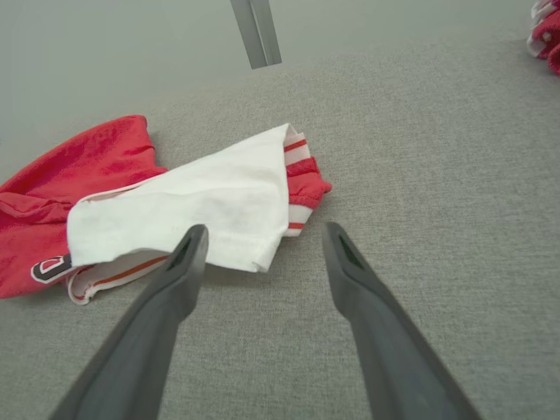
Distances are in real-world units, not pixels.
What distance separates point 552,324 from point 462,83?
193mm

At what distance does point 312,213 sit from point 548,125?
16.2cm

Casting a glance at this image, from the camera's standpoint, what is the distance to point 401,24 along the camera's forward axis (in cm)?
58.1

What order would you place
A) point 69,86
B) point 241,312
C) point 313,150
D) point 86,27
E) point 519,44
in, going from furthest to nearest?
point 69,86
point 86,27
point 519,44
point 313,150
point 241,312

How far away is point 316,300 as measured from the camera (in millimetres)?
155

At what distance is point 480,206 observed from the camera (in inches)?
6.60

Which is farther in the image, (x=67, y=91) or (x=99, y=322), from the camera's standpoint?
(x=67, y=91)

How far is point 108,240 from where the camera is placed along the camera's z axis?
0.481ft

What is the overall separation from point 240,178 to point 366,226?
0.259ft

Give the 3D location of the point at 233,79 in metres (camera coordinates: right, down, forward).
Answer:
(-0.062, -0.170, 0.369)

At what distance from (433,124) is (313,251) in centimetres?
13.4

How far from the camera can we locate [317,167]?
0.204m

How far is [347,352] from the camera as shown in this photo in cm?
13.8

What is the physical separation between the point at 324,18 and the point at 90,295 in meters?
0.636

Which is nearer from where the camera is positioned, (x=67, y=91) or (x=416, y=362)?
(x=416, y=362)

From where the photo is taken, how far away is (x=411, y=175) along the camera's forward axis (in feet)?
0.626

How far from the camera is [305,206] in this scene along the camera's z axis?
0.163 meters

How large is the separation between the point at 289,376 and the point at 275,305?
0.035m

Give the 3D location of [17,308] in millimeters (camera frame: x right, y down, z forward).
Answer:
(-202, 77, 198)

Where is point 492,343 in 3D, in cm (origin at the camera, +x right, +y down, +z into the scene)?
(9.1, 5.7, 12.9)

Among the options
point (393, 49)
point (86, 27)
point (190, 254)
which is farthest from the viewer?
point (86, 27)

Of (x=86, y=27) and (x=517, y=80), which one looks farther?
(x=86, y=27)

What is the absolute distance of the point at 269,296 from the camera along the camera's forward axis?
0.162 meters
